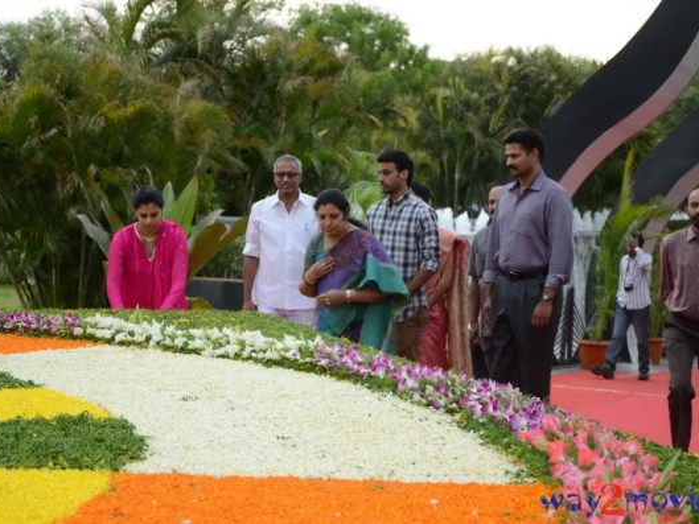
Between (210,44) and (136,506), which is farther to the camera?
(210,44)

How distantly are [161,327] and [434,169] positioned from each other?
33.3m

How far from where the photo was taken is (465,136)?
37.6 metres

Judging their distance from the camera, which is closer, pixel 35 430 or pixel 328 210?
pixel 35 430

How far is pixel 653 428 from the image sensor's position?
884 centimetres

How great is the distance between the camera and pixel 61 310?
758 cm

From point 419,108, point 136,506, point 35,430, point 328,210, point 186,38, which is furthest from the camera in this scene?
point 419,108

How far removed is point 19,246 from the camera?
12.2 meters

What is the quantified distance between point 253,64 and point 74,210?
45.9 feet

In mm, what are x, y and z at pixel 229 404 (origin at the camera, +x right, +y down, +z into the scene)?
(-486, 577, 4580)

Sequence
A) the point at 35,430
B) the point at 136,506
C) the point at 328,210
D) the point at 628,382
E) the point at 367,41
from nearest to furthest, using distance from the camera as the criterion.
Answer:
the point at 136,506, the point at 35,430, the point at 328,210, the point at 628,382, the point at 367,41

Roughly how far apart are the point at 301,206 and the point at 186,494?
4.50m

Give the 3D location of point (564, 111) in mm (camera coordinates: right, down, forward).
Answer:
(2646, -1851, 13963)

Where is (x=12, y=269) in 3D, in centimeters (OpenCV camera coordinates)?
(-366, 9, 1227)

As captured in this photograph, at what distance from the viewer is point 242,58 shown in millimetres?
25176

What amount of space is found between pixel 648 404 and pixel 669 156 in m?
6.69

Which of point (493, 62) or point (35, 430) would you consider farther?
point (493, 62)

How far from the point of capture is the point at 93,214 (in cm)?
1150

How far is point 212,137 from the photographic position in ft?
46.8

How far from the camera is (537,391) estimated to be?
6.22 meters

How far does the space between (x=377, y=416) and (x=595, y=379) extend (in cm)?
851

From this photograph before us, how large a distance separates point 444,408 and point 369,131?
26652mm

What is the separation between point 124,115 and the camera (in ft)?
38.3
